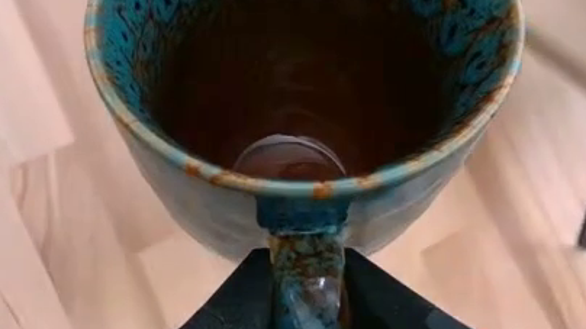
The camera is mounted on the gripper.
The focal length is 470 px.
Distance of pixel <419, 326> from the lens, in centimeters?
Maybe 6.9cm.
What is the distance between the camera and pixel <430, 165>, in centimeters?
I'd say 8.9cm.
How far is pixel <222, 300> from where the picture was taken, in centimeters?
It's roughly 7.6cm from the lens.
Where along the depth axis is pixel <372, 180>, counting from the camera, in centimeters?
Pixel <372, 180> sits about 8.6cm away.
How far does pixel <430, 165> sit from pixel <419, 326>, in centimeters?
3.2cm
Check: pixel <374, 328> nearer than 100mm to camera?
yes
